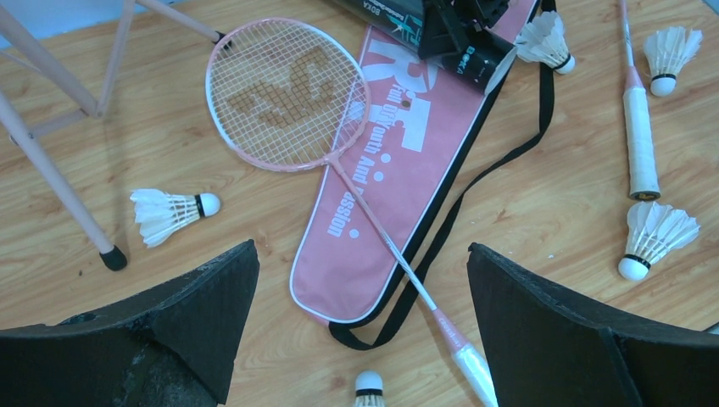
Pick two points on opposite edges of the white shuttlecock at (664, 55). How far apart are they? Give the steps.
Actual size: about 5.9 cm
Edges: (644, 42), (682, 66)
Size in pixels = sqrt((682 - 644)^2 + (66 - 42)^2) = 45 px
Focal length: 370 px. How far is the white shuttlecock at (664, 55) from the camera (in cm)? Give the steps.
Distance = focal length * actual size / size in pixels = 370 * 5.9 / 45 = 48.5 cm
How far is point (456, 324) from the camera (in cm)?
39.1
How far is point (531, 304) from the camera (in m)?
0.094
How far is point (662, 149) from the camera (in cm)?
48.0
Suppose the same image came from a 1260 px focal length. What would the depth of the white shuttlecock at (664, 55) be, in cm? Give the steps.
Distance = focal length * actual size / size in pixels = 1260 * 5.9 / 45 = 165.2 cm
